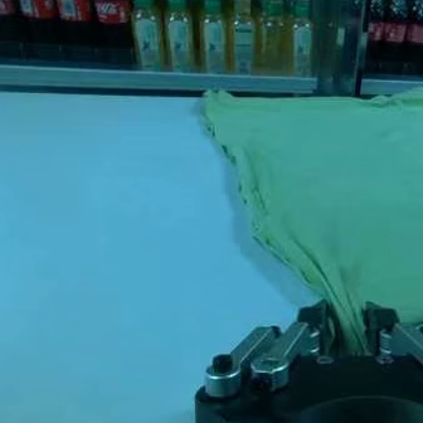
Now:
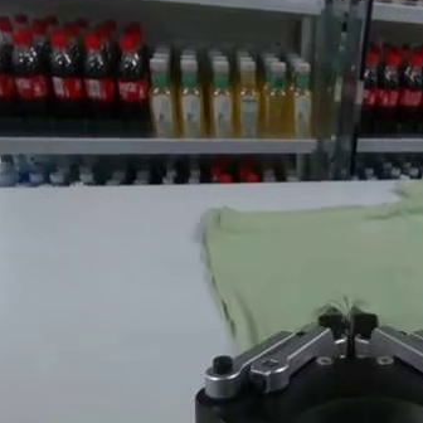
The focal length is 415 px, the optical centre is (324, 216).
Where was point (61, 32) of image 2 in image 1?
out of view
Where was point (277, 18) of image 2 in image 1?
out of view
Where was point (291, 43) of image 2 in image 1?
out of view
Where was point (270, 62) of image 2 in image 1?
out of view
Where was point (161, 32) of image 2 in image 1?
out of view
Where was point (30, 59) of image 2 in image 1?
out of view
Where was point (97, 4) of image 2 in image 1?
out of view
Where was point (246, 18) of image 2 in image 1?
out of view
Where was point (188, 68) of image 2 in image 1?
out of view
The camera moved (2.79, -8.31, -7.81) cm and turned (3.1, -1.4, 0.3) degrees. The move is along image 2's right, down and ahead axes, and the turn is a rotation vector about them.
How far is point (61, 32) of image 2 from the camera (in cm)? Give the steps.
Match in image 1: out of view, so can't triangulate
Depth by eye ≈ 95.4 cm
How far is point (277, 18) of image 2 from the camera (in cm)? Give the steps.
Match in image 1: out of view, so can't triangulate
Depth by eye ≈ 121.8 cm
